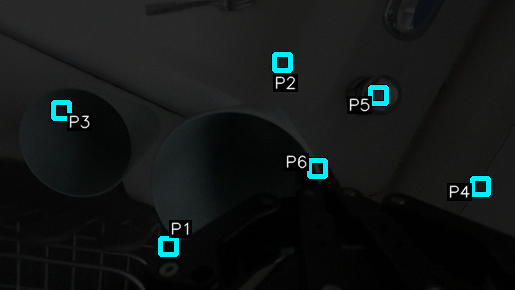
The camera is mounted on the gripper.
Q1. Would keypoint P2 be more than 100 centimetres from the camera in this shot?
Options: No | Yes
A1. No

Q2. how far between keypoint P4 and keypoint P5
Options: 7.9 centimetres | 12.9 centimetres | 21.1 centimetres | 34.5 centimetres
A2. 12.9 centimetres

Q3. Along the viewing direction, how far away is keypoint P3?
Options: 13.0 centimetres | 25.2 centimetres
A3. 25.2 centimetres

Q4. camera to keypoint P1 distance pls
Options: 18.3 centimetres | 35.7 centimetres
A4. 35.7 centimetres

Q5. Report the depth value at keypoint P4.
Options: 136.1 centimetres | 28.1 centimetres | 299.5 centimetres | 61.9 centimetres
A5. 28.1 centimetres

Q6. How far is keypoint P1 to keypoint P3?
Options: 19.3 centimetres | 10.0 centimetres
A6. 19.3 centimetres

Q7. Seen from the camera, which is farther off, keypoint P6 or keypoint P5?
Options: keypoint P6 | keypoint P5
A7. keypoint P5

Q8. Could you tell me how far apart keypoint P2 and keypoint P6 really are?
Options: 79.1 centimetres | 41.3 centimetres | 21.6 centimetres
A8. 41.3 centimetres

